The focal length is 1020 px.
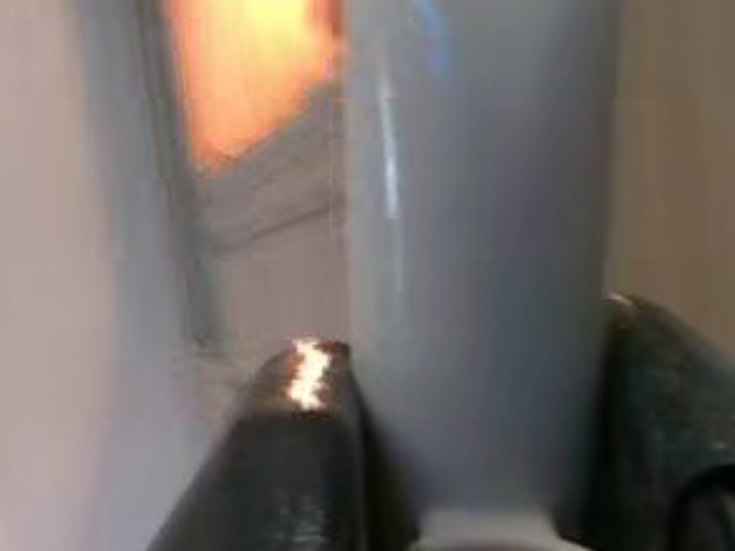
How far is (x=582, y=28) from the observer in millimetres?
74

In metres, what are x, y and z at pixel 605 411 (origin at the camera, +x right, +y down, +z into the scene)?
(0.018, 0.010, 0.078)

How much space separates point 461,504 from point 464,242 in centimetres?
2.0

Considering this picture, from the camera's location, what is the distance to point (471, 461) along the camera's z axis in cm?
7.6

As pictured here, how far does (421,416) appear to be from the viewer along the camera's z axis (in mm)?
77

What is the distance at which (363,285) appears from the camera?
80 millimetres

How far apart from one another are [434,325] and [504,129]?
0.015m

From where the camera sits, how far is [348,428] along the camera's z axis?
0.248ft

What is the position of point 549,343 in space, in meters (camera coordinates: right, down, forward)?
(0.013, 0.005, 0.076)

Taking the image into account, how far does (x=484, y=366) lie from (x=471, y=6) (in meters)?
0.025

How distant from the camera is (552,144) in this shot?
0.244 feet

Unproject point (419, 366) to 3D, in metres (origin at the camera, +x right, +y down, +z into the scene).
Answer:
(0.004, 0.007, 0.076)

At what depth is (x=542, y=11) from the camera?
0.242 ft

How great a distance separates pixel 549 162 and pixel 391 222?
0.48 inches

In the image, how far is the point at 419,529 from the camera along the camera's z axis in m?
0.077

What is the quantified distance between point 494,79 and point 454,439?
2.6 cm

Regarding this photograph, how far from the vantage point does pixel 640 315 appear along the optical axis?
3.25 inches
